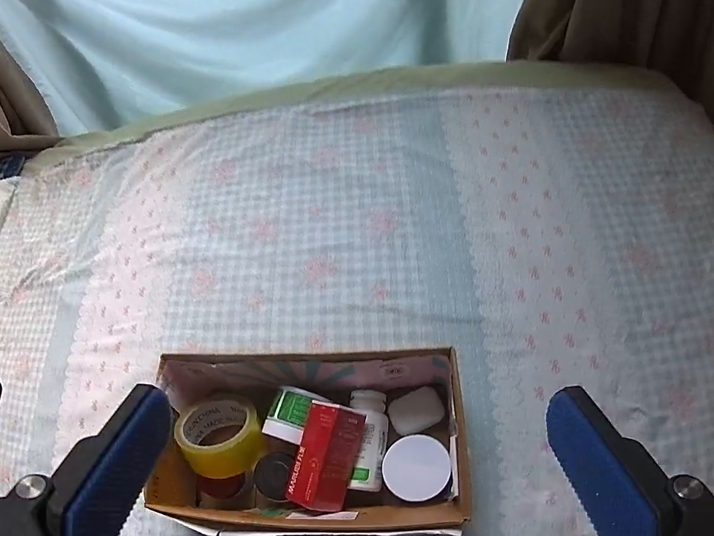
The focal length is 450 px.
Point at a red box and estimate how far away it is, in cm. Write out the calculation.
Pixel: (332, 434)
Endpoints: (298, 450), (353, 465)
Size in pixels = √((353 − 298)² + (465 − 450)²) = 57 px
Actual size ≈ 5.4 cm
Distance = focal length × actual size / size in pixels = 450 × 5.4 / 57 = 42.6 cm
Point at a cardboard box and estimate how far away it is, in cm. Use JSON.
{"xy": [190, 378], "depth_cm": 48.4}
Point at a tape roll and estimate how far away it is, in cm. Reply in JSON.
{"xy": [218, 461], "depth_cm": 40.8}
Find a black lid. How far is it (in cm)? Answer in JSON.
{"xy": [271, 474], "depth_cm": 42.0}
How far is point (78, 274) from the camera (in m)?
0.671
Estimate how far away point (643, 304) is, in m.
0.479
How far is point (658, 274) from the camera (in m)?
0.493
